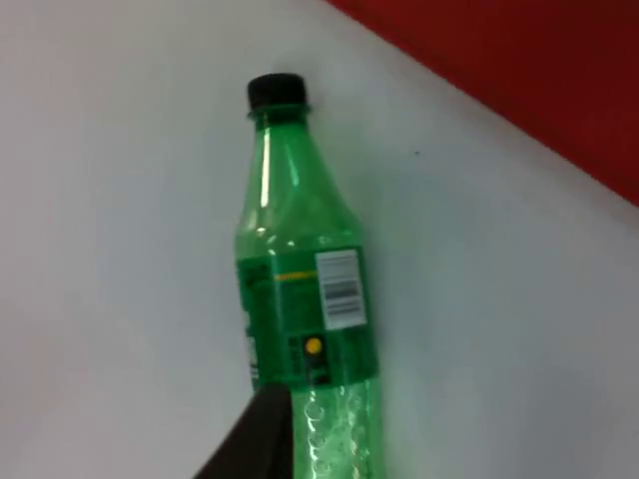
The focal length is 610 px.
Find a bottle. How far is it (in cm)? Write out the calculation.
Location: (298, 235)
Edge pixels: (240, 287), (365, 271)
Span in pixels = sqrt((365 - 240)^2 + (287 - 271)^2) = 126 px
Actual span ≈ 5.9 cm
Distance = focal length * actual span / span in pixels = 610 * 5.9 / 126 = 28.6 cm
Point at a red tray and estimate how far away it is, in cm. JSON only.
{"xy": [553, 64], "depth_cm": 31.3}
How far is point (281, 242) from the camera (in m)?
0.270
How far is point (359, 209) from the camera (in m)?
0.324
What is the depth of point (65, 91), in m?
0.344
